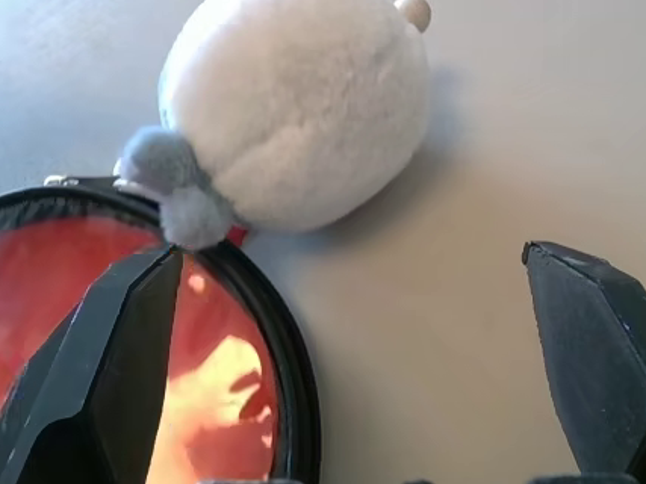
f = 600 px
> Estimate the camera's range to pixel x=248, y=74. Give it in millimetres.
171mm
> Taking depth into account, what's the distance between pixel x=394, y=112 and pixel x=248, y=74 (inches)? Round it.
2in
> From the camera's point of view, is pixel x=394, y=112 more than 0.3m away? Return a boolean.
False
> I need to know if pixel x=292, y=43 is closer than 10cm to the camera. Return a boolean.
False
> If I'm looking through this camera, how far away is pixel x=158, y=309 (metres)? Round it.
0.11m
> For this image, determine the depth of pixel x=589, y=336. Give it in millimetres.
96mm
